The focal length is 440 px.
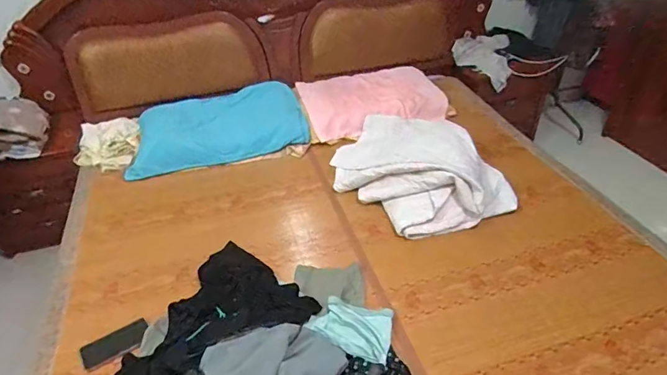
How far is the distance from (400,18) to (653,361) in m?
1.61

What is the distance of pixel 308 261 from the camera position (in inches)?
52.16

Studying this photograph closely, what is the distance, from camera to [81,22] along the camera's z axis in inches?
70.28

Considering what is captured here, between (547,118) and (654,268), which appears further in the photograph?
(547,118)

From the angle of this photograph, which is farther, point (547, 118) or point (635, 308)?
point (547, 118)

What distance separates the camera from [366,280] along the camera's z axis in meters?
1.23

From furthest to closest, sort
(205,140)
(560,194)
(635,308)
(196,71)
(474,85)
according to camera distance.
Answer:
(474,85), (196,71), (205,140), (560,194), (635,308)

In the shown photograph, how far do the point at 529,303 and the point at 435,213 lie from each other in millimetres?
374

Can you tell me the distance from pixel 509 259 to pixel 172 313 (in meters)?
0.94

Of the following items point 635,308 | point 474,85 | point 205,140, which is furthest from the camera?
point 474,85

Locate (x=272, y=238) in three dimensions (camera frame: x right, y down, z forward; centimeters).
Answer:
(-19.5, 16.2, 140.5)

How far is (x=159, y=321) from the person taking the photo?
3.662 ft

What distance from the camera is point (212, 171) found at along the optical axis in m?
1.66

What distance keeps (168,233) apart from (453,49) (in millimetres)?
1579

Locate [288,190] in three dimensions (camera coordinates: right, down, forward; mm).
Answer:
(-162, 10, 1583)

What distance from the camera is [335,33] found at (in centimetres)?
201.9

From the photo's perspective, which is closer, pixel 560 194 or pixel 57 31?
pixel 560 194

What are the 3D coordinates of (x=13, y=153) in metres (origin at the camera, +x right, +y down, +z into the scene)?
(-1.167, -0.123, 1.604)

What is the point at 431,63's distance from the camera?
7.131 feet

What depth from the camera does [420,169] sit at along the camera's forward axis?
1427 millimetres

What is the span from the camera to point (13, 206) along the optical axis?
6.118ft

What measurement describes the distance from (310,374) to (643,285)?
92.3 centimetres

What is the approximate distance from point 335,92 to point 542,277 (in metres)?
1.11
